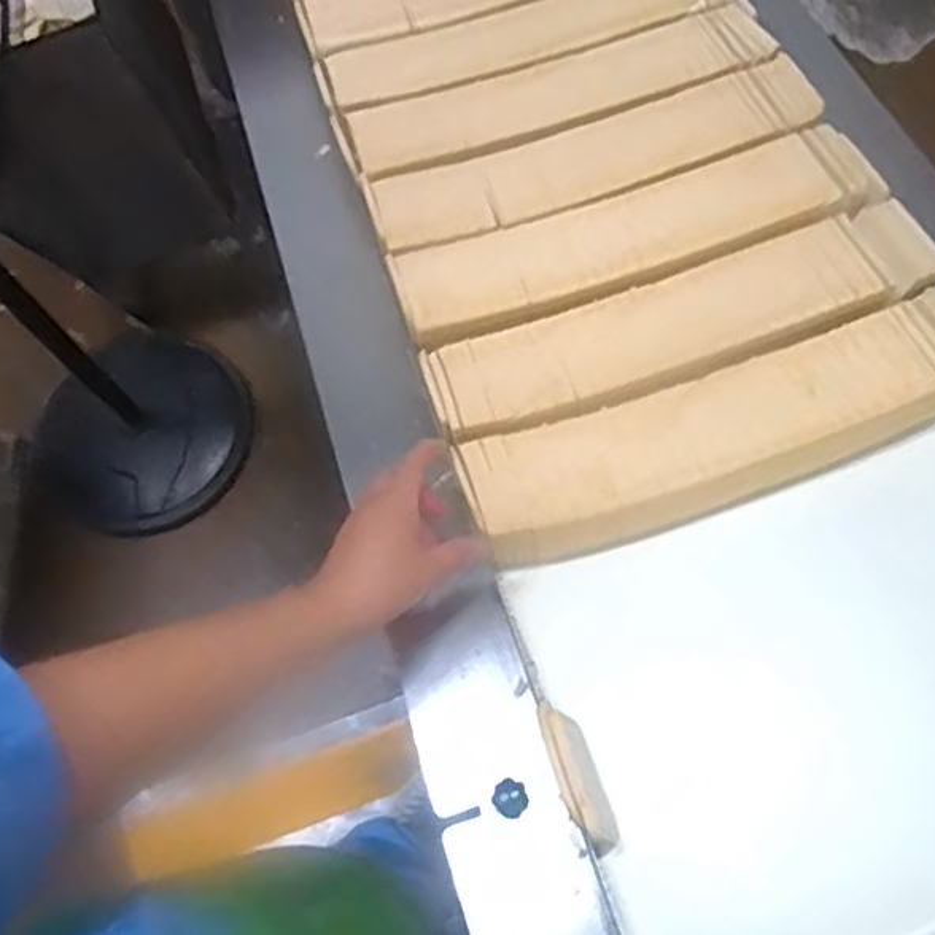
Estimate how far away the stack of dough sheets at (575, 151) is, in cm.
74.9
